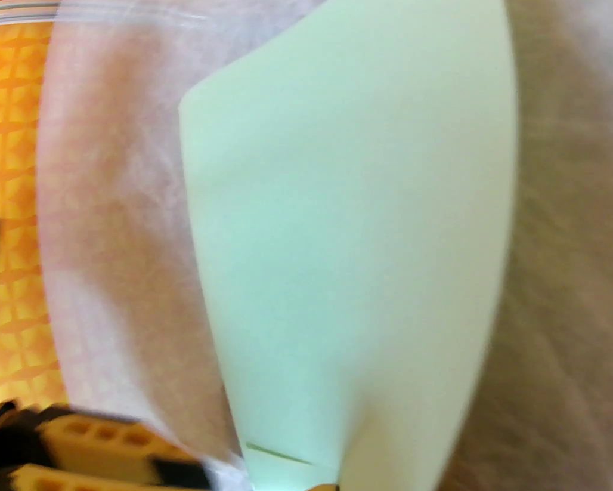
1. Is the spot at pixel 119,184 in front of the spot at pixel 462,244, as seen from the camera? Answer yes or no.
No.
2. Guess how far the spot at pixel 324,266 is from the lens.
8.3 centimetres.
3. Judging by depth only, is the spot at pixel 392,93 nearer to the viewer than the spot at pixel 197,170? Answer yes or no.
Yes.
